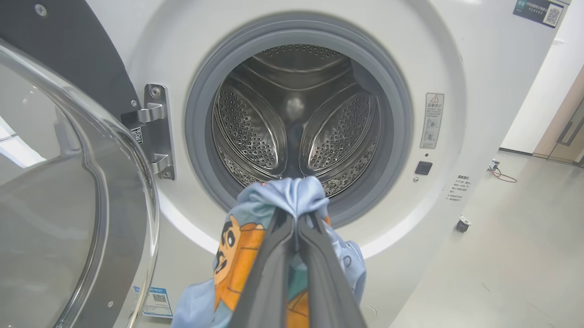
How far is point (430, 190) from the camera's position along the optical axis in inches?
14.54

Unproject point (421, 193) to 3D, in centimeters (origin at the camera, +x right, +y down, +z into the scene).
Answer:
(21.9, 3.4, 37.6)

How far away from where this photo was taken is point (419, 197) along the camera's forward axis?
14.96 inches

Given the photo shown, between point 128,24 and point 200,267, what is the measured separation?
39.3cm

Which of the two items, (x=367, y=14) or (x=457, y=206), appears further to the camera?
(x=457, y=206)

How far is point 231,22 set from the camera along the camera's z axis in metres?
0.263

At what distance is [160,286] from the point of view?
0.432 metres

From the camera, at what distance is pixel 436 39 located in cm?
25.7

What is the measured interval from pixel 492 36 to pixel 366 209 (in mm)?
284

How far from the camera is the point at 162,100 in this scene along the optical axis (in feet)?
0.991

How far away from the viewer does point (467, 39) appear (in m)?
0.256

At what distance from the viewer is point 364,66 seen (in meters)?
0.281

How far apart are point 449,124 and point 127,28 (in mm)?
434

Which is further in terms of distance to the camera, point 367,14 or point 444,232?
point 444,232

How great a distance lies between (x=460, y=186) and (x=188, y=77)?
0.434 meters

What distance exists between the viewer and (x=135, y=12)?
245 millimetres

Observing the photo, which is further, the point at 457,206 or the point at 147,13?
the point at 457,206

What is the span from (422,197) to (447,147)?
9.1 cm

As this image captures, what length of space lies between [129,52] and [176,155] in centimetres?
14.4

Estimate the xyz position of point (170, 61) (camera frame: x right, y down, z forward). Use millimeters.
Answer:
(-154, -143, 282)

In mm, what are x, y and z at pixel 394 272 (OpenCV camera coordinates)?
(204, 196, 439)
